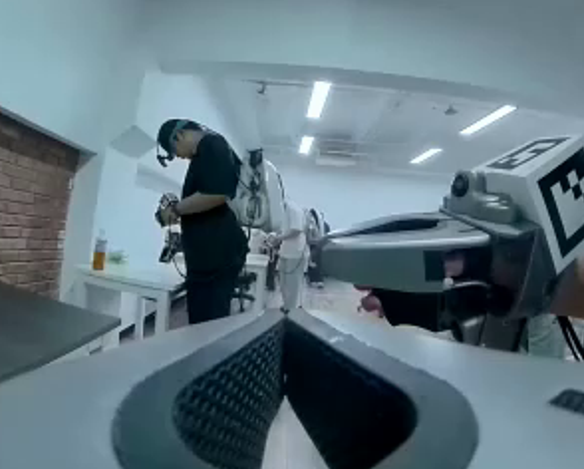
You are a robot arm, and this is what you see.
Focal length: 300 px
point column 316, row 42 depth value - 5.6ft.
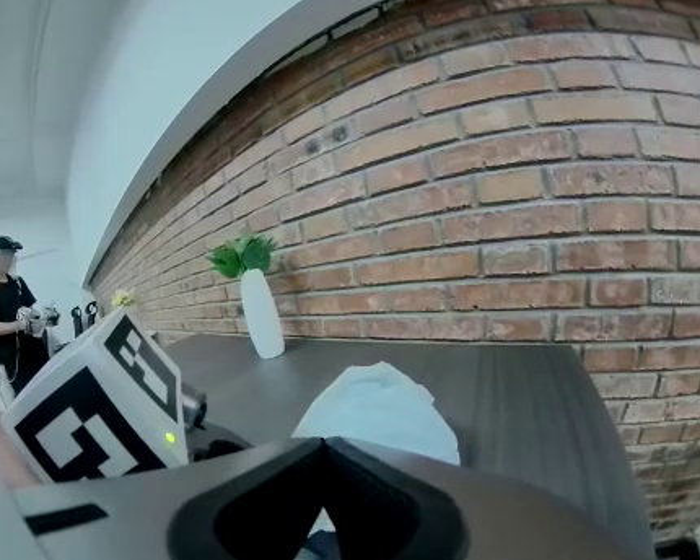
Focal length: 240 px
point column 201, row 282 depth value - 2.8ft.
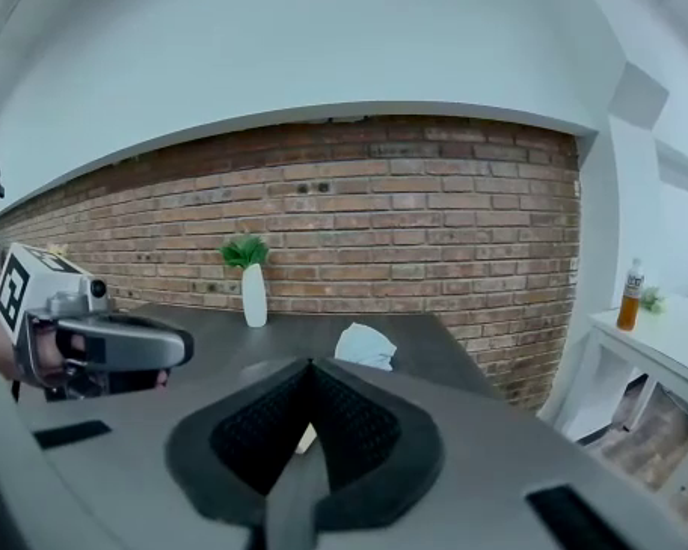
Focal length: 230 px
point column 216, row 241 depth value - 2.6ft.
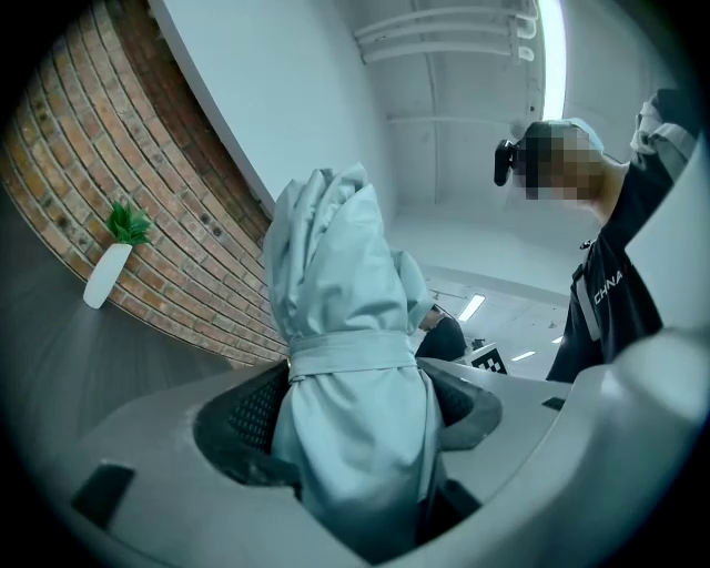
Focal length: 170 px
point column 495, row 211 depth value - 5.4ft.
